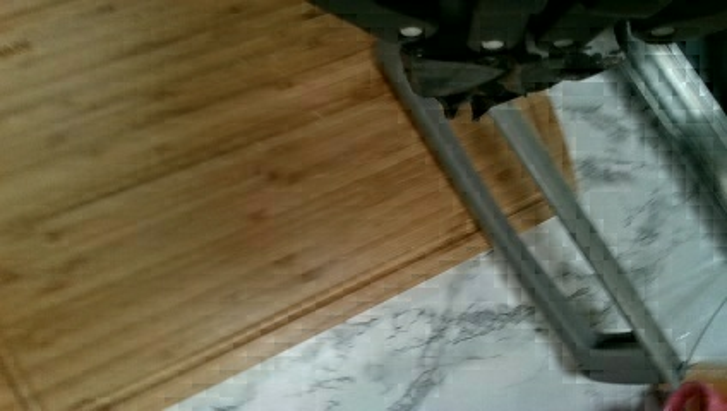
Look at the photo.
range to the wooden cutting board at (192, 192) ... 350 millimeters
